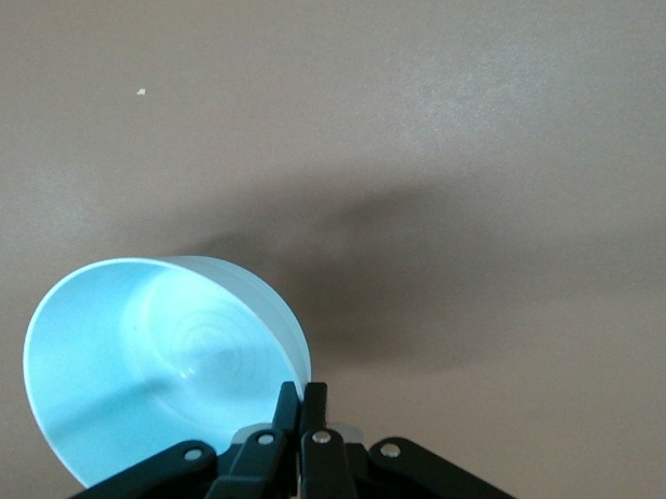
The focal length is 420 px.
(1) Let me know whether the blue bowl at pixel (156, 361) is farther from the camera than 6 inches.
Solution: Yep
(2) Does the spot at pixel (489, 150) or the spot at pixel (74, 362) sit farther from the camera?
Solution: spot at pixel (489, 150)
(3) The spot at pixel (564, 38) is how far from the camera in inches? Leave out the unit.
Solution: 8.6
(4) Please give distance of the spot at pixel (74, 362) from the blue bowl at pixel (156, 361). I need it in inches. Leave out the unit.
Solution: 1.4
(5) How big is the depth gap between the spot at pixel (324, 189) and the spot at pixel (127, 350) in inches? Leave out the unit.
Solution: 2.4
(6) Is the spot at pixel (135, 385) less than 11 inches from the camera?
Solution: Yep
